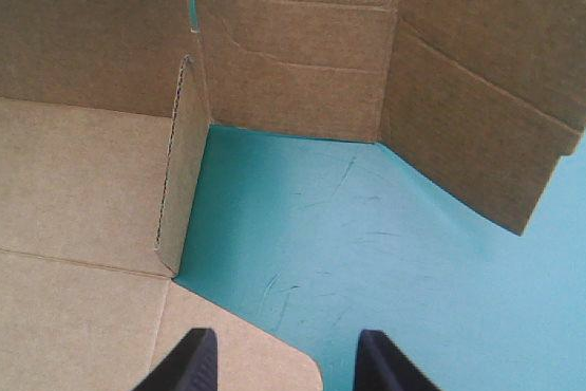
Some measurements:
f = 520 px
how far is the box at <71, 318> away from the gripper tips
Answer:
22.1 cm
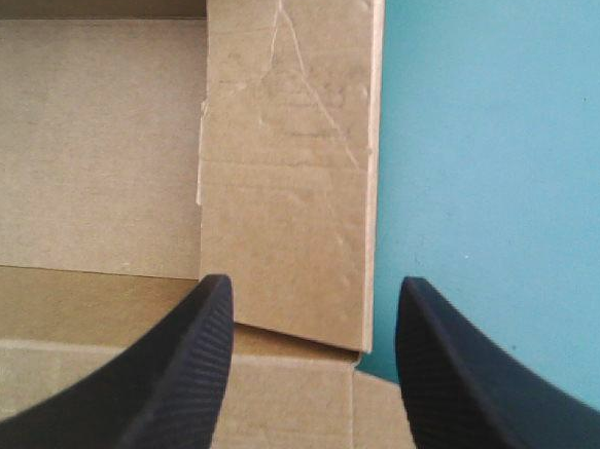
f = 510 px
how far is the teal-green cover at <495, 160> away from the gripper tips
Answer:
25.6 cm
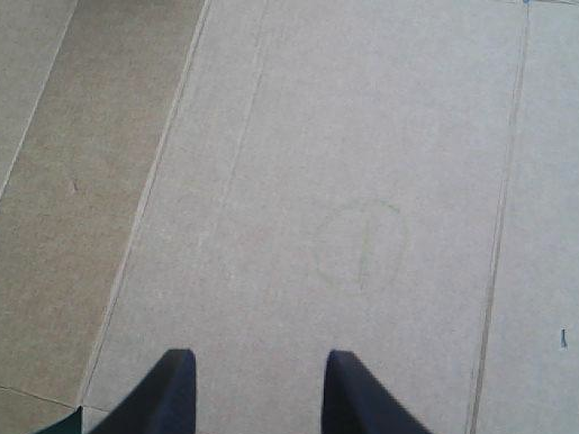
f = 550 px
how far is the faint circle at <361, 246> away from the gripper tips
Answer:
18.1 cm
